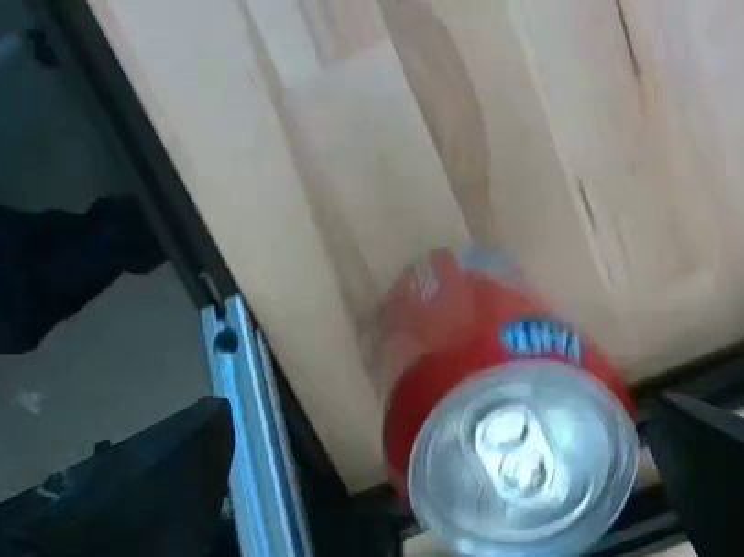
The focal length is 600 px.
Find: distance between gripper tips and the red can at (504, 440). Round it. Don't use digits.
three centimetres
